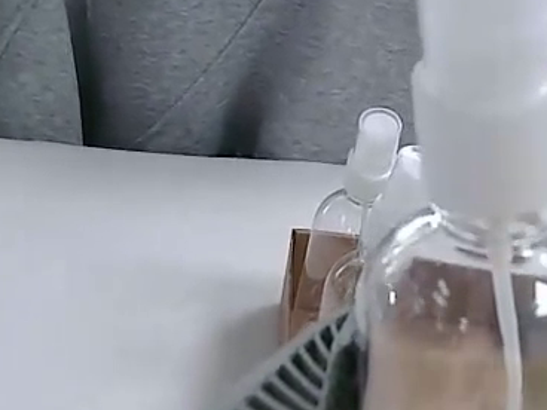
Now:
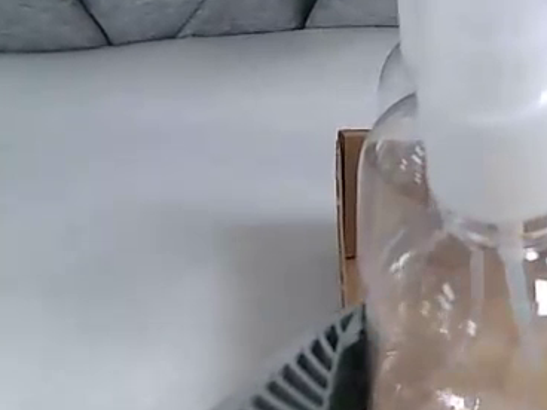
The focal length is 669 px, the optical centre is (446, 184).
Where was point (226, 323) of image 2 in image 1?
[190, 348]
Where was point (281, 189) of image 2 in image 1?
[227, 255]
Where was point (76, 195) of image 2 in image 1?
[75, 250]
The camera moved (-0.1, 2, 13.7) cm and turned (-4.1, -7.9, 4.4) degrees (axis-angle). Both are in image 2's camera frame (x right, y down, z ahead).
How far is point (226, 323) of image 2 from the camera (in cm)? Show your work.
In image 1: (190, 348)
Lens distortion: small
Corrected for the turn = (190, 348) rotated by (4.1, 7.9, -4.4) degrees = (305, 307)
Parallax in x = 305 − 226 = 79 px
Pixels from centre = 305 − 446 = -141 px
Depth = (focal length × move right − pixels from centre × move ahead) / parallax = (669 × (-0.1) − (-141) × 13.7) / 79 = (-66.9 − (-1931.7)) / 79 = 1864.8 / 79 = 23.6 cm
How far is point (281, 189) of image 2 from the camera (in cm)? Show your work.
In image 1: (227, 255)
Lens distortion: small
Corrected for the turn = (227, 255) rotated by (4.1, 7.9, -4.4) degrees = (330, 218)
Parallax in x = 330 − 281 = 49 px
Pixels from centre = 330 − 446 = -116 px
Depth = (focal length × move right − pixels from centre × move ahead) / parallax = (669 × (-0.1) − (-116) × 13.7) / 49 = (-66.9 − (-1589.2)) / 49 = 1522.3 / 49 = 31.1 cm
